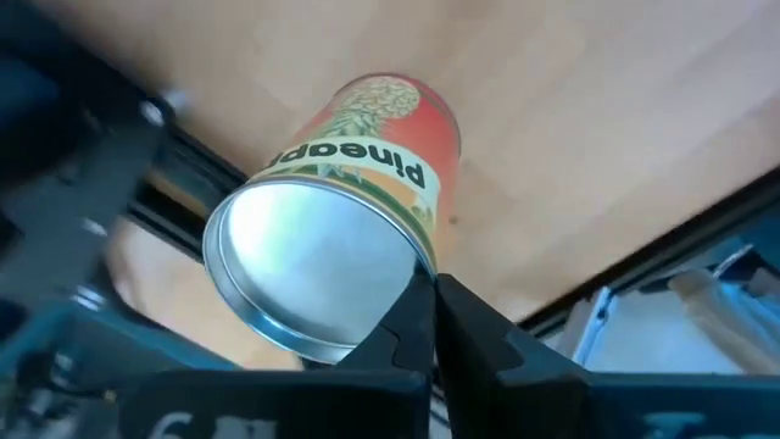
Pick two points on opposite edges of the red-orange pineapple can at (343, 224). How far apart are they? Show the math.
Real span ≈ 11.0 cm
Endpoints: (244, 320), (454, 118)
Span in pixels = √((454 − 244)² + (320 − 118)²) = 291 px
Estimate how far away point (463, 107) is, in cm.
23.6
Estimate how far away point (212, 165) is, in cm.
26.0
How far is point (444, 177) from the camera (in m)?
0.13
